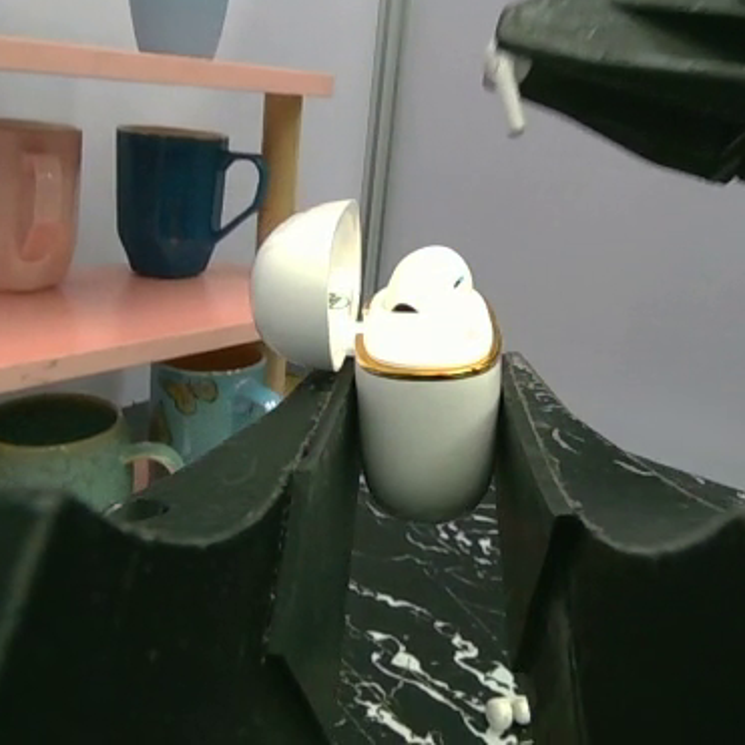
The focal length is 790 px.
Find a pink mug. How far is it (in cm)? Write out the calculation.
Location: (15, 167)
Endpoints: (14, 121), (14, 290)
Span in pixels = 290 − 121 = 169 px
Physical span ≈ 11.4 cm
Distance = focal length × physical span ÷ span in pixels = 790 × 11.4 ÷ 169 = 53.3 cm
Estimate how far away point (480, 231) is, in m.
1.004
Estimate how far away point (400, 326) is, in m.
0.118
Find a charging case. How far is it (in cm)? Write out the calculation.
Location: (424, 342)
Endpoints: (301, 212), (489, 480)
Span in pixels = √((489 − 301)² + (480 − 212)²) = 327 px
Physical span ≈ 5.1 cm
Distance = focal length × physical span ÷ span in pixels = 790 × 5.1 ÷ 327 = 12.3 cm
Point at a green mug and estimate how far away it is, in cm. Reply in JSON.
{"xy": [59, 442], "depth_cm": 53.5}
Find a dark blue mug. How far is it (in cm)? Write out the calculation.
Location: (171, 171)
Endpoints: (191, 131), (191, 276)
Span in pixels = 276 − 131 = 145 px
Physical span ≈ 11.4 cm
Distance = focal length × physical span ÷ span in pixels = 790 × 11.4 ÷ 145 = 62.1 cm
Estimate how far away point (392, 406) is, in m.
0.113
